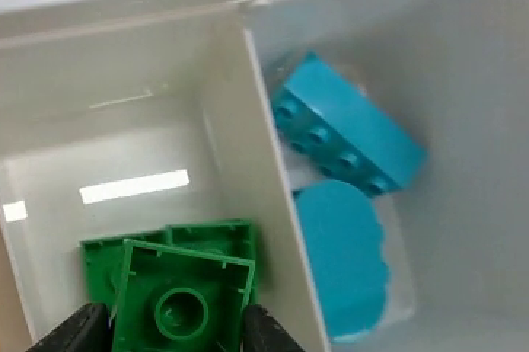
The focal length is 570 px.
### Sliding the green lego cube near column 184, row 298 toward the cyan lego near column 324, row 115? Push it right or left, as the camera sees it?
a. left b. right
b.

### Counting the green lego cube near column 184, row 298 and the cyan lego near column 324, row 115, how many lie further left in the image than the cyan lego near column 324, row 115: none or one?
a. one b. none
a.

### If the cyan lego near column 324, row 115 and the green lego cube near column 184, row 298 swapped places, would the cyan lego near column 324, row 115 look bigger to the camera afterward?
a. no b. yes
b.

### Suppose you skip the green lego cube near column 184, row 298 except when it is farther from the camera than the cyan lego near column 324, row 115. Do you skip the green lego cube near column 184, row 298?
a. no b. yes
b.

